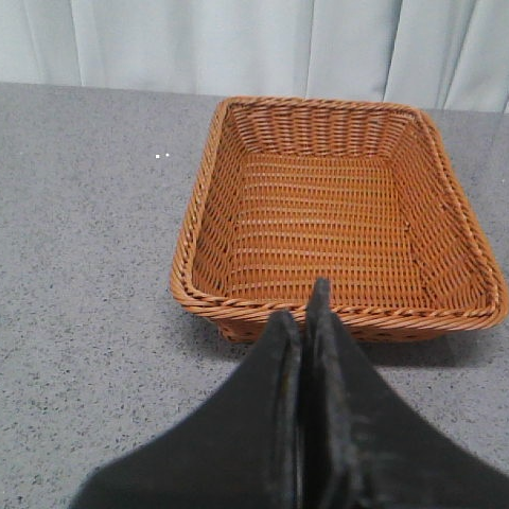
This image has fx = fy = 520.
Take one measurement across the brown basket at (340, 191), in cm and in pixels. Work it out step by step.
True size ~ 24.4 cm
Opposite edges: (185, 219), (475, 219)
Size in the image = 475 - 185 = 290 px
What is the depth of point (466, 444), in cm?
35.4
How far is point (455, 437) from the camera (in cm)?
35.7
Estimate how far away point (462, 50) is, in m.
0.734
